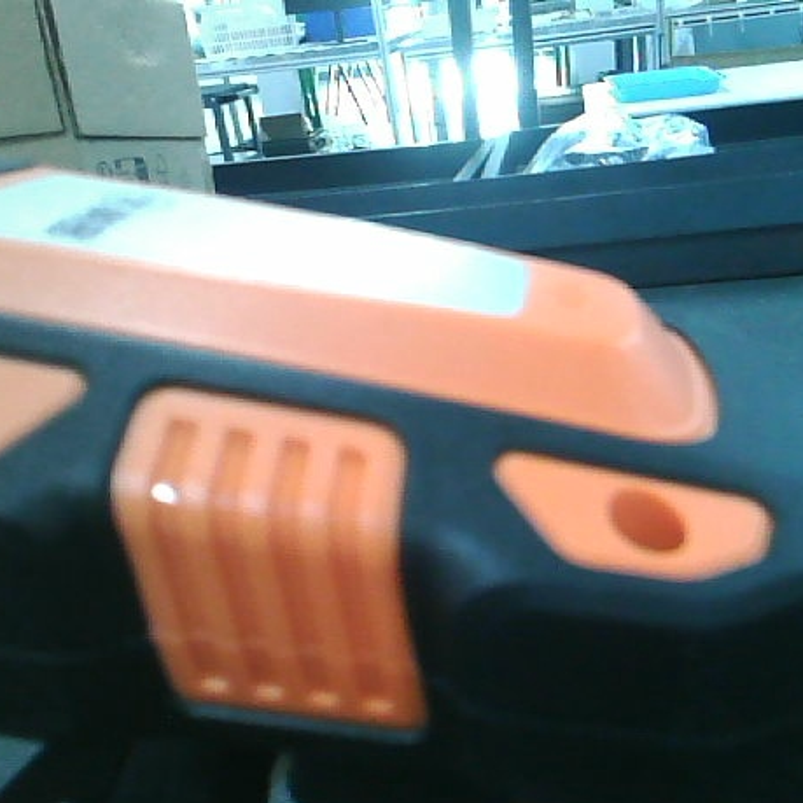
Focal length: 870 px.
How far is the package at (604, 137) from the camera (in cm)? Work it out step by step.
Real size ≈ 26.6 cm
Edge pixels: (544, 144), (704, 127)
Size in pixels = sqrt((704 - 544)^2 + (144 - 127)^2) = 161 px
Depth = focal length * real size / size in pixels = 870 * 26.6 / 161 = 143.7 cm
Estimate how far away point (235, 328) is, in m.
0.07
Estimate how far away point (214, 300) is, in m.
0.07
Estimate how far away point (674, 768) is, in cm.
6.4
